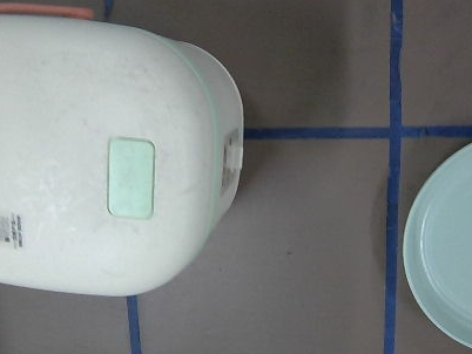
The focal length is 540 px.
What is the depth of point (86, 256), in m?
0.32
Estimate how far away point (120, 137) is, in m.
0.30
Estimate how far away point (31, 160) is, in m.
0.30
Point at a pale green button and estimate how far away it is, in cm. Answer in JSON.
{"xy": [129, 156], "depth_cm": 30.1}
